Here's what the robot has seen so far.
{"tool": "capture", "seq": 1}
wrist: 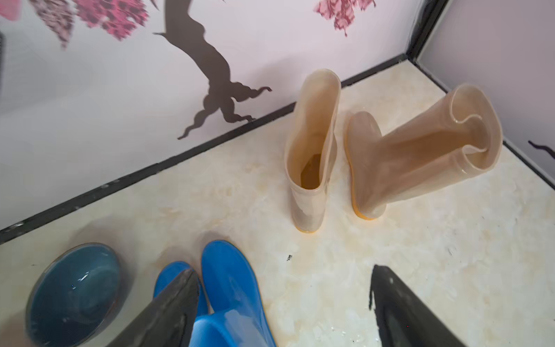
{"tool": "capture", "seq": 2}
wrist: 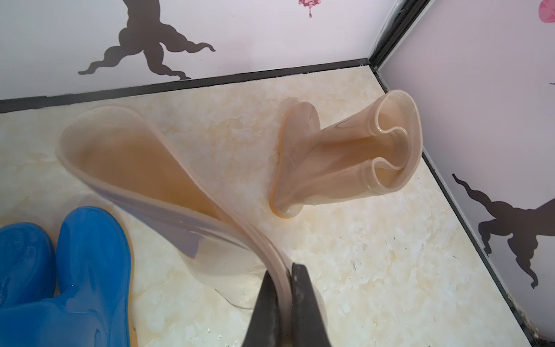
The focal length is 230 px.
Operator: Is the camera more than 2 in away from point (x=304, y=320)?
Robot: Yes.
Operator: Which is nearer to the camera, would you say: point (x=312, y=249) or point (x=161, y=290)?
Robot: Closer: point (x=161, y=290)
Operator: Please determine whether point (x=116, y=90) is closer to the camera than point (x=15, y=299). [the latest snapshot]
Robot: No.
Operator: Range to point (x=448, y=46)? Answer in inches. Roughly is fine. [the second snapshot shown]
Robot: 21 in from the camera.
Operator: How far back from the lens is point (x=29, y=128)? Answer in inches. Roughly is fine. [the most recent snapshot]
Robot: It's roughly 16 in from the lens.
